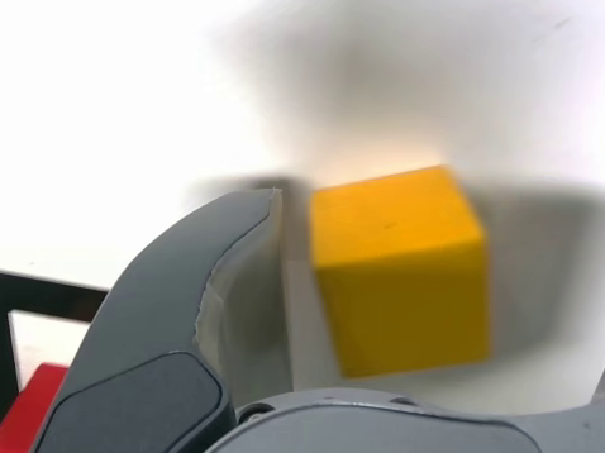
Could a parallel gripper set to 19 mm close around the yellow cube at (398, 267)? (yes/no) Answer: no
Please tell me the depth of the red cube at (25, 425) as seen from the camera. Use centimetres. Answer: Roughly 17.2 cm.
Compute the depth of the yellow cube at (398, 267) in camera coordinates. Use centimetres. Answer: Maybe 11.3 cm.
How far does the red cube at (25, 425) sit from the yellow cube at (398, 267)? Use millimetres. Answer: I get 142 mm.
